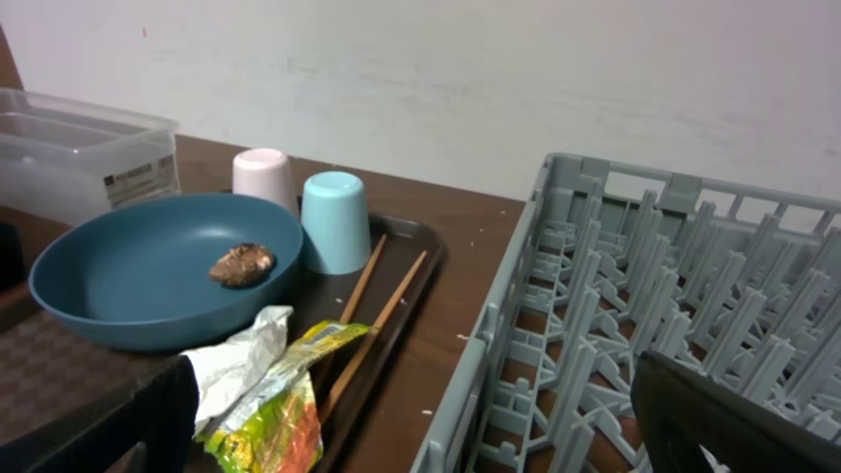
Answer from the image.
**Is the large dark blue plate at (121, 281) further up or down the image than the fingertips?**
up

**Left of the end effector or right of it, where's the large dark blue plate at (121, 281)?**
left

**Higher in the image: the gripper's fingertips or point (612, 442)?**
the gripper's fingertips

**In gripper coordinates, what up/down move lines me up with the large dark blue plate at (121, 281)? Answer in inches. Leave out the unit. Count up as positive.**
-5

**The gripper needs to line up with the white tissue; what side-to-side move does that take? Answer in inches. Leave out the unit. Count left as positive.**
5

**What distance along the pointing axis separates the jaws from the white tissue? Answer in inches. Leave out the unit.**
5

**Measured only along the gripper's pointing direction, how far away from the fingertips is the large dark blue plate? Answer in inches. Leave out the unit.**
10

